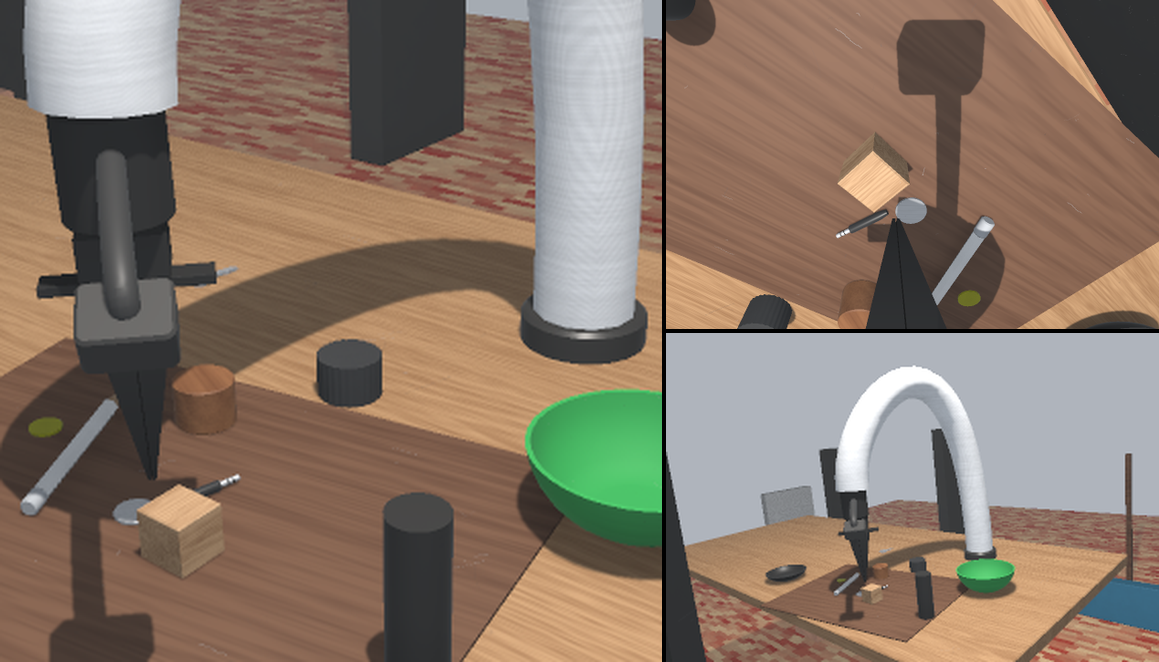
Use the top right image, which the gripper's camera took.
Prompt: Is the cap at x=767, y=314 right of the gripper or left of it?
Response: Left.

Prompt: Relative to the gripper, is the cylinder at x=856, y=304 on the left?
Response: Yep.

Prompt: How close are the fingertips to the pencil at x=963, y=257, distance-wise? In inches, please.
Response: 3.3 inches.

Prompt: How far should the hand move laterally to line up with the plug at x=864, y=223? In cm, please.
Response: Left 2.3 centimetres.

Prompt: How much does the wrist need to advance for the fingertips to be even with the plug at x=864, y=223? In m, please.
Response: 0.028 metres.

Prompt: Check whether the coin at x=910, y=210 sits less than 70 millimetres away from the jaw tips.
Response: Yep.

